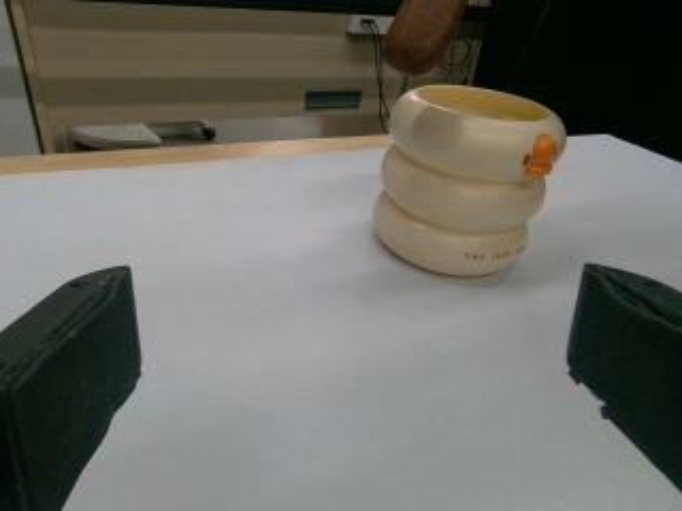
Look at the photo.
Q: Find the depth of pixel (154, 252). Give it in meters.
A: ~0.282 m
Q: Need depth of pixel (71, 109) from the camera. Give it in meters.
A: ~1.229 m
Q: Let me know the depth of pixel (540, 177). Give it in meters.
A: ~0.279 m
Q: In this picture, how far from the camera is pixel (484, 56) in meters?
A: ~1.467 m
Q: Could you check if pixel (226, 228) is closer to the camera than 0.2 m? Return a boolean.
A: false
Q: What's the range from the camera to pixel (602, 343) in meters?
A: ~0.085 m
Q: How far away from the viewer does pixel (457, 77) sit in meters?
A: ~1.680 m
